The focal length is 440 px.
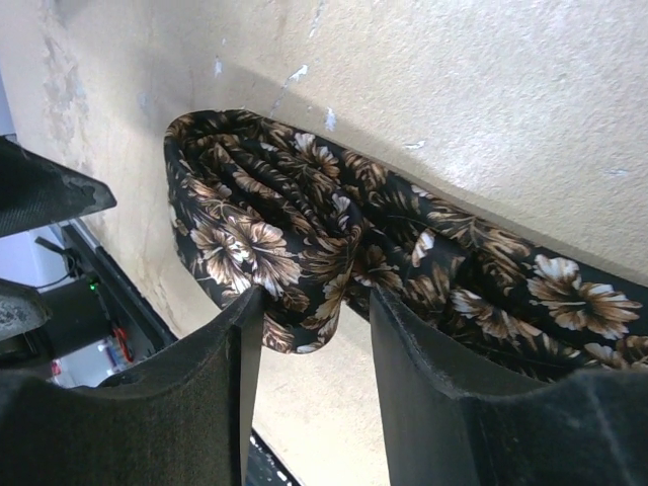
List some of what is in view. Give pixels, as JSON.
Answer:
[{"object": "tie", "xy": [340, 223]}]

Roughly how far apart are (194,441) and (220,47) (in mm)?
173

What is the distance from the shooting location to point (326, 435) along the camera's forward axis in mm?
234

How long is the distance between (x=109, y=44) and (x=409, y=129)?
220 mm

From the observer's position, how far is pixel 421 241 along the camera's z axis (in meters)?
0.130

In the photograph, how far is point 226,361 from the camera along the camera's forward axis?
8.8 cm

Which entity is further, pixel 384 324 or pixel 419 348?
pixel 384 324

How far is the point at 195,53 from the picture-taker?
0.673 feet

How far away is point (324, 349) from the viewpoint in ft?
0.685

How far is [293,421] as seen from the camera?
10.07 inches

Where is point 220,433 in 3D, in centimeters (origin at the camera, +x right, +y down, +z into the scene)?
(-1.9, 3.5, 8.0)

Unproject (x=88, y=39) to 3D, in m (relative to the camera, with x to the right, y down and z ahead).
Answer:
(-0.155, -0.133, 0.287)

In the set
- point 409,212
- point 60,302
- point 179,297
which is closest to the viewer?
point 409,212

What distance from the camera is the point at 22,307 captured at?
0.138m

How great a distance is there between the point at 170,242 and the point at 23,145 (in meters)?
0.347

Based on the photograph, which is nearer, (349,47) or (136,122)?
(349,47)

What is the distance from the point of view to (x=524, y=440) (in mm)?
43

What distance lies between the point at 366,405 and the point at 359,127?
12.5cm
